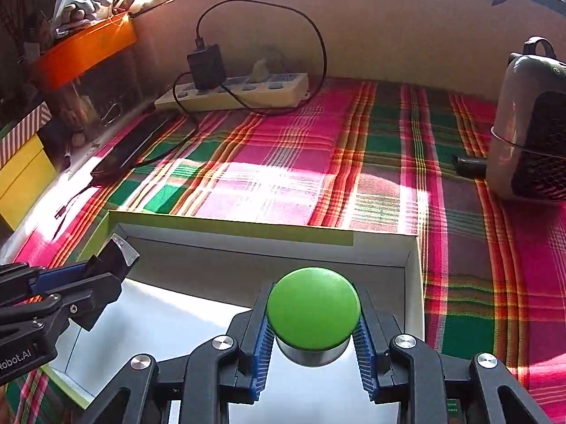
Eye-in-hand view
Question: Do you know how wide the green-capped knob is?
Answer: 3.4 centimeters

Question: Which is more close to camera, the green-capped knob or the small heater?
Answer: The green-capped knob

